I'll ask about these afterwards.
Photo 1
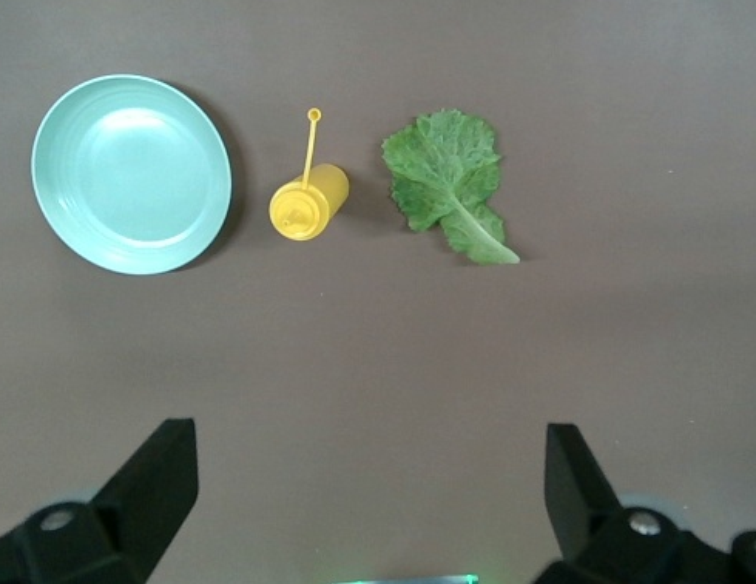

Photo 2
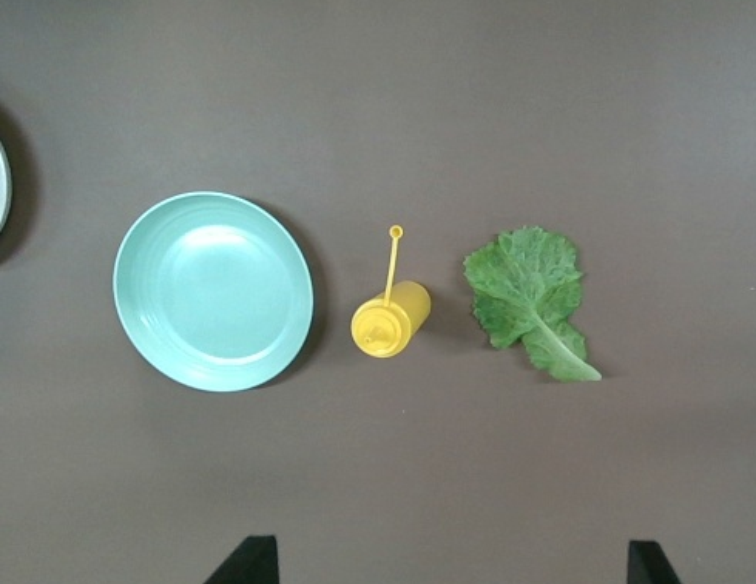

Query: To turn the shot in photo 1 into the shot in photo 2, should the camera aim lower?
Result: No.
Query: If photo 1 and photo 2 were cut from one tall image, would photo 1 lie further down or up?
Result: Down.
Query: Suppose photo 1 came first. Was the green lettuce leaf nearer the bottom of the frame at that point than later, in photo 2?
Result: No.
